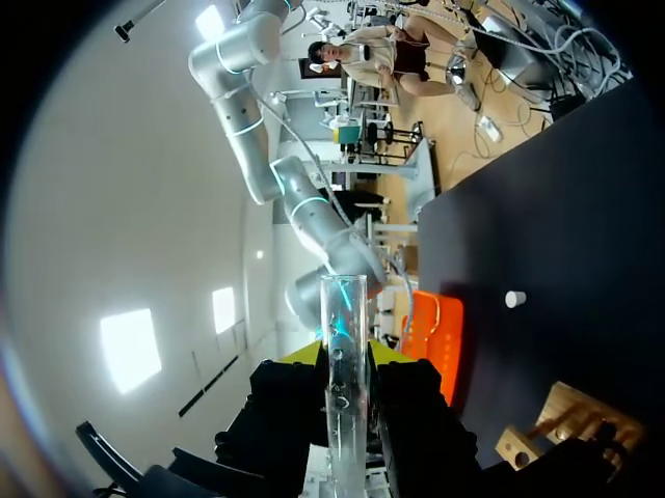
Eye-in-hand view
Prompt: checking depth order, the spot at (x=173, y=344) or the spot at (x=335, y=403) nearer the camera?
Response: The spot at (x=335, y=403).

Prompt: What's the z-distance of the spot at (x=338, y=80) from the camera, in feet?
Response: 16.2ft.

Prompt: depth from camera for the spot at (x=185, y=378)
Answer in feet.
Response: 5.5ft.

Prompt: i need the depth for the spot at (x=415, y=257)
Answer in feet.
Response: 7.2ft.

